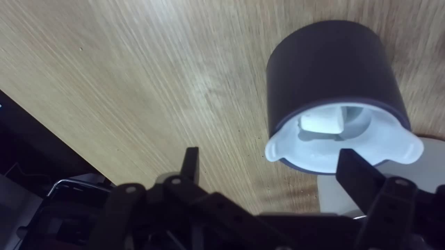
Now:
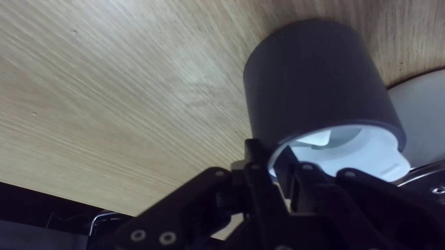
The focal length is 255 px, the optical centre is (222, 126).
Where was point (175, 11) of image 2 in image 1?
[237, 8]
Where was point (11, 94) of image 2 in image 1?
[72, 24]
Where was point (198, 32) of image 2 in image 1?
[247, 31]
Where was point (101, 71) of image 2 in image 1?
[155, 34]
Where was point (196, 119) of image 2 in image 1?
[211, 106]
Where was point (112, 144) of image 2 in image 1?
[129, 102]
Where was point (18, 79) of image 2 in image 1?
[85, 15]
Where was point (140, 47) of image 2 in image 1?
[196, 26]
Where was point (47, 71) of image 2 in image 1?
[112, 17]
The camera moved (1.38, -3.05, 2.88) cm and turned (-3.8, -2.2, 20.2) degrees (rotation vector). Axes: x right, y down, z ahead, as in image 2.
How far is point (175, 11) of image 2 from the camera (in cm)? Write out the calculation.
In image 1: (237, 8)
Lens distortion: small
Without the rotation = (237, 8) rotated by (3.8, 2.2, -20.2) degrees = (201, -12)
Disparity in x = 201 - 175 = 26 px
Pixels from centre = 201 - 222 = -21 px
Depth = (focal length × move right - pixels from centre × move ahead) / disparity = (255 × 1.38 - (-21) × 2.88) / 26 = (351.9 - (-60.48)) / 26 = 412.38 / 26 = 15.9 cm
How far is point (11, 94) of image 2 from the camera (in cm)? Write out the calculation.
In image 1: (72, 24)
Lens distortion: small
Without the rotation = (72, 24) rotated by (3.8, 2.2, -20.2) degrees = (53, 64)
Disparity in x = 53 - 11 = 42 px
Pixels from centre = 53 - 222 = -169 px
Depth = (focal length × move right - pixels from centre × move ahead) / disparity = (255 × 1.38 - (-169) × 2.88) / 42 = (351.9 - (-486.72)) / 42 = 838.62 / 42 = 20.0 cm
